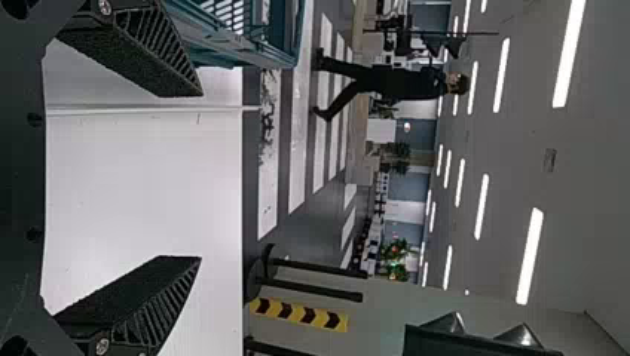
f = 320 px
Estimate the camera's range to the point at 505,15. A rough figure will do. 572 cm
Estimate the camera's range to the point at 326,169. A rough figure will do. 483 cm
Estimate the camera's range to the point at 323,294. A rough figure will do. 240 cm
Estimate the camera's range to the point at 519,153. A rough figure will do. 450 cm
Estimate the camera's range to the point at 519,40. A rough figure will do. 494 cm
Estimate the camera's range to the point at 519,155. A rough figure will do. 449 cm
